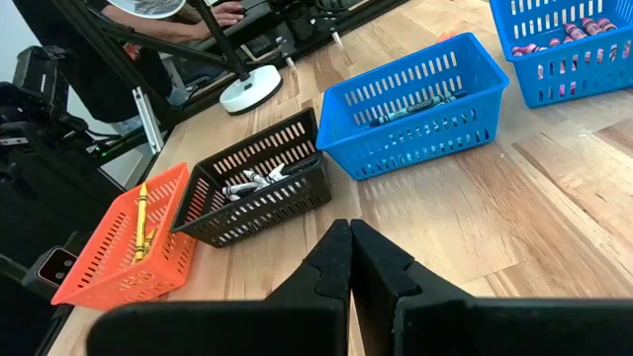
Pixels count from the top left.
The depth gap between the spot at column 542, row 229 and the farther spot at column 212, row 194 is 16.7 cm.
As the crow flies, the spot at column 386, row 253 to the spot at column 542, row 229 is 17.2 cm.
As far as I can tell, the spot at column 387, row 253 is 7.8 cm from the camera.
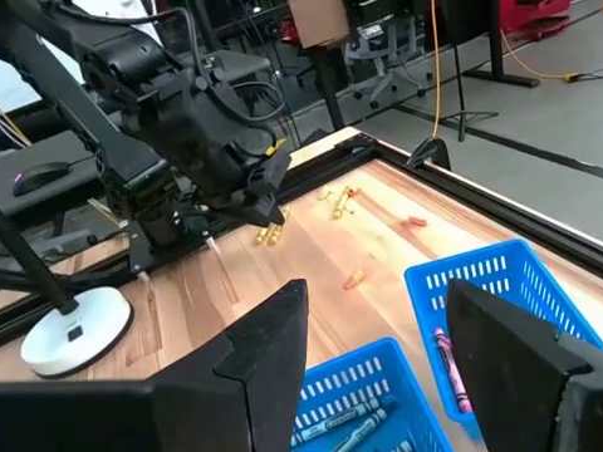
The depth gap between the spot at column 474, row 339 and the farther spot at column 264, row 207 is 43.5 cm.
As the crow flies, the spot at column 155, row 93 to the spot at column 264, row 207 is 18.1 cm.
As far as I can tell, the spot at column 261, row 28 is 334.6 cm from the camera.
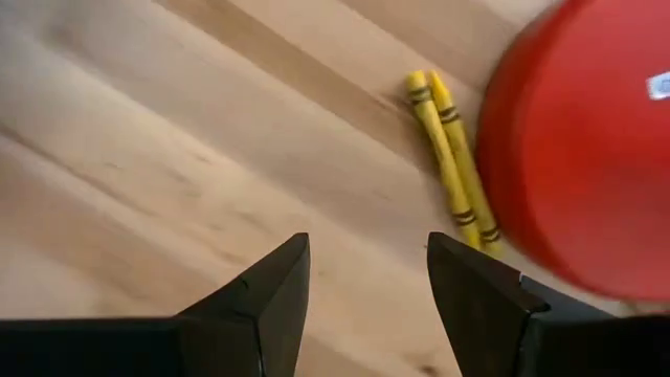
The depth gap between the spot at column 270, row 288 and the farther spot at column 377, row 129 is 10.0 cm.
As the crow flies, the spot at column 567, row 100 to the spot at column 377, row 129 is 8.3 cm.
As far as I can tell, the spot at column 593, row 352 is 4.5 cm from the camera.
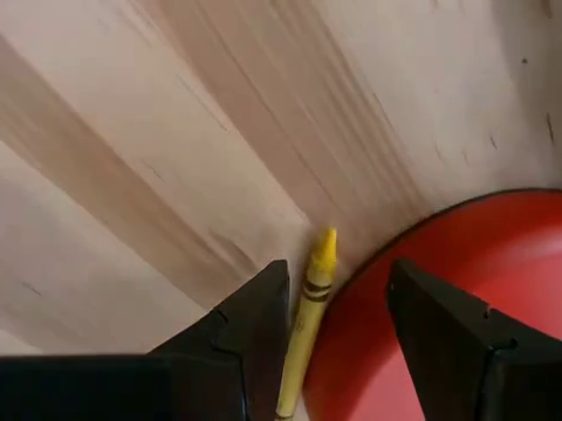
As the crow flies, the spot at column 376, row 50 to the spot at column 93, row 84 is 7.1 cm.
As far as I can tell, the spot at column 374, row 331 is 11.9 cm from the camera.
